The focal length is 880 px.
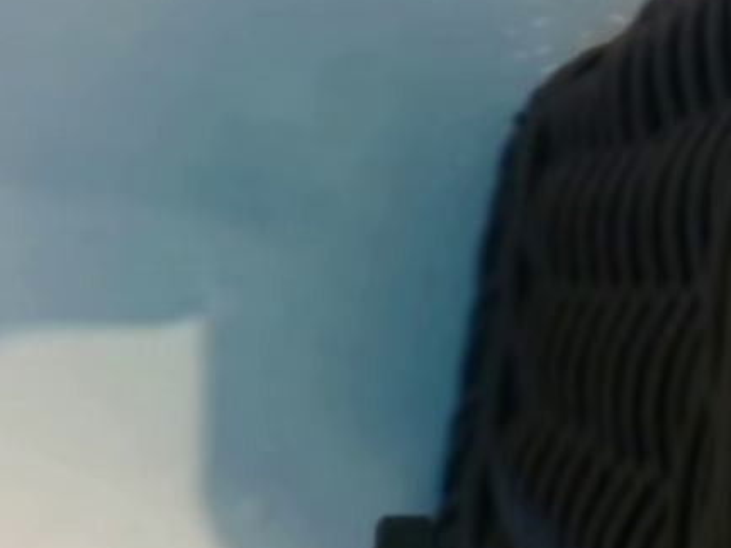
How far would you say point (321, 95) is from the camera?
0.138 metres

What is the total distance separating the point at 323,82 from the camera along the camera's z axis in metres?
0.138

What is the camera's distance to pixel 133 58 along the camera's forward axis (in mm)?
124

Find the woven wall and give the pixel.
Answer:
(662, 372)

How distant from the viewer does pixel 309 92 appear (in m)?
0.137
